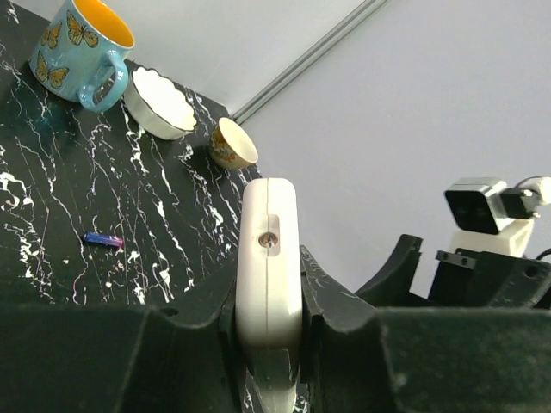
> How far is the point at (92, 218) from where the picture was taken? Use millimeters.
392 millimeters
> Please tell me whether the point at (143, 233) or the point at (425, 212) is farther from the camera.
The point at (425, 212)
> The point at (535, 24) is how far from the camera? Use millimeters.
662 millimeters
